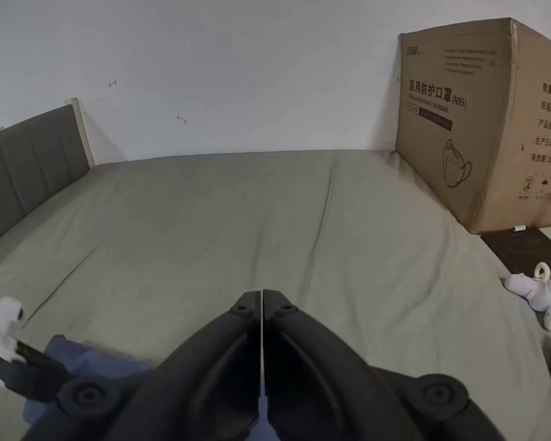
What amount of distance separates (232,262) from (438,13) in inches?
46.50

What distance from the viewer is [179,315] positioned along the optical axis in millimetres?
370

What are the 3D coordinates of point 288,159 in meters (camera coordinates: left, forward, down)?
(-0.049, 0.907, -0.224)

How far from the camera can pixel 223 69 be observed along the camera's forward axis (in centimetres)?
84.0

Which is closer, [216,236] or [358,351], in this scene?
[358,351]

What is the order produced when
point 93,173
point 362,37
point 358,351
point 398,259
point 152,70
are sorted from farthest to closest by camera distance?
1. point 93,173
2. point 152,70
3. point 362,37
4. point 398,259
5. point 358,351

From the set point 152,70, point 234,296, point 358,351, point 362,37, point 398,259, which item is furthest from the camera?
point 152,70

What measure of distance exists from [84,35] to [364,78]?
130.4 cm

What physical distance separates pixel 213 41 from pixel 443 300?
1.068 meters

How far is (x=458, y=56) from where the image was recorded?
17.01 inches

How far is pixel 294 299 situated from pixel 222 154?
0.787 meters

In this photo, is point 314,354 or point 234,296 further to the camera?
point 234,296

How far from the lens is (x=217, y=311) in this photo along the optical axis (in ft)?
1.241

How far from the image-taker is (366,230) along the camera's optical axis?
0.535 m

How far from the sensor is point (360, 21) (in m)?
0.701

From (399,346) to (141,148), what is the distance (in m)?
1.216

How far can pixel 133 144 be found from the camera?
3.367ft

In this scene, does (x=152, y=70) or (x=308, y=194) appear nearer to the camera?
(x=308, y=194)

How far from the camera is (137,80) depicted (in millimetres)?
857

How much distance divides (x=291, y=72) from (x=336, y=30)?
0.814ft

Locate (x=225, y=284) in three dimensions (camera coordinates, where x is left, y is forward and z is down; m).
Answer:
(0.086, 0.426, 0.114)

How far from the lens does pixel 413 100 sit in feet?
2.440

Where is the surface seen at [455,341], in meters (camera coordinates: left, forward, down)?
(-0.274, 0.291, 0.192)
